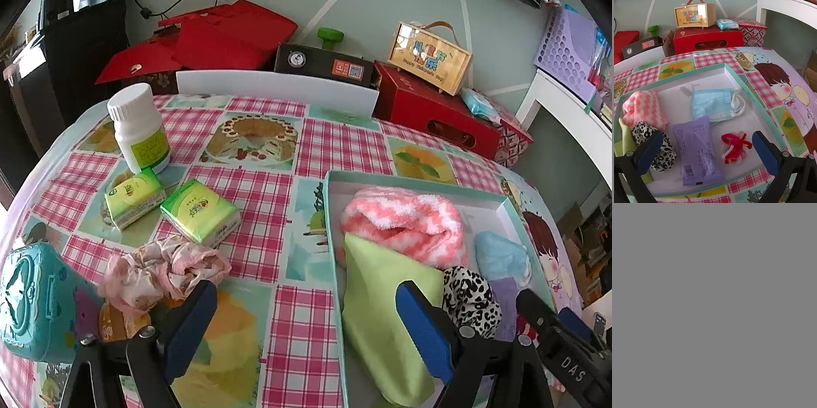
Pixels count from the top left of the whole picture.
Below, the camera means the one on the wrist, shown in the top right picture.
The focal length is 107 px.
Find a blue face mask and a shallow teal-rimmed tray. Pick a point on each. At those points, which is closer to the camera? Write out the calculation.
Blue face mask: at (713, 106), depth ≈ 18.0 cm
Shallow teal-rimmed tray: at (678, 109), depth ≈ 21.0 cm
Compare the depths: 18.0 < 21.0
Answer: blue face mask
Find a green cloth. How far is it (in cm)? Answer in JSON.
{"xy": [625, 137], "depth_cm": 12.5}
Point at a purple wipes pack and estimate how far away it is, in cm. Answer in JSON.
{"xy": [698, 149], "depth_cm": 14.2}
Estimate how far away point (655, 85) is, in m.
0.233
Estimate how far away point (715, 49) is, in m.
0.368
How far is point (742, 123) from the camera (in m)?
0.180
